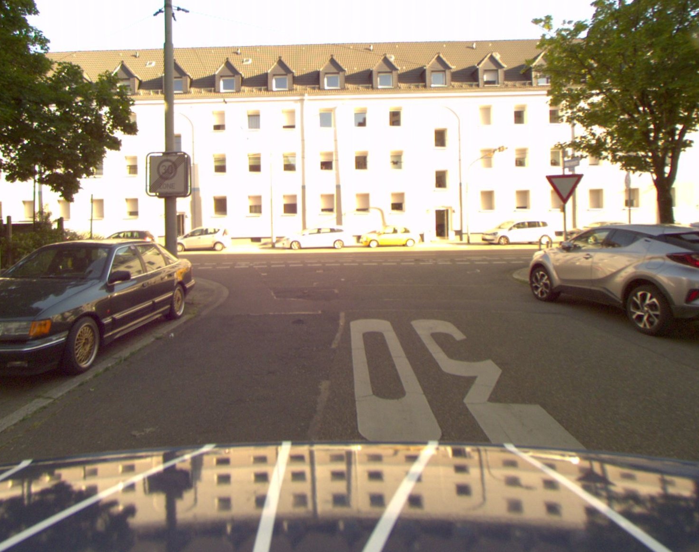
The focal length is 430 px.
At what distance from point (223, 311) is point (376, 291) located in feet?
12.9

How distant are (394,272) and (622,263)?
7809mm

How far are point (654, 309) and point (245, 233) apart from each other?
26.7 meters

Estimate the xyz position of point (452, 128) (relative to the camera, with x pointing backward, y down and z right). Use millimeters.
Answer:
(-31508, -10670, 7174)

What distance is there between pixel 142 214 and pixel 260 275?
65.4ft

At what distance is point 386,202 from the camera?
3147 centimetres

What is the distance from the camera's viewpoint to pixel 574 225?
110 ft

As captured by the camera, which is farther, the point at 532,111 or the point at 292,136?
the point at 532,111

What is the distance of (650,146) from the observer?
50.1 feet

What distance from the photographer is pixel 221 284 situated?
40.4ft

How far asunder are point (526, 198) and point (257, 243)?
65.1 feet

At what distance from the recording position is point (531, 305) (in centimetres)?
958

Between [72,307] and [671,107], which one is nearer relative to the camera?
[72,307]

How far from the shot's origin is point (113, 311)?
507 centimetres

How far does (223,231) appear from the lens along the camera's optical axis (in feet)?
88.1

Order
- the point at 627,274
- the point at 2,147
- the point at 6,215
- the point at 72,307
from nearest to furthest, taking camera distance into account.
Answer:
1. the point at 72,307
2. the point at 627,274
3. the point at 2,147
4. the point at 6,215

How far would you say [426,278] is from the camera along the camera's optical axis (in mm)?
13264

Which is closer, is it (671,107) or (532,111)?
(671,107)

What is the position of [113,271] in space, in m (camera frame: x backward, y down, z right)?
(-5.34, -0.05, -3.13)

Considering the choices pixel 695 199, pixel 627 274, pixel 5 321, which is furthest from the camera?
pixel 695 199

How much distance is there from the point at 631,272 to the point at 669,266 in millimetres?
596

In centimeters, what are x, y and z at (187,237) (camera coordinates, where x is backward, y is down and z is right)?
(-2650, -244, -1050)

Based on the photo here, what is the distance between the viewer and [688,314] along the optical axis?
240 inches
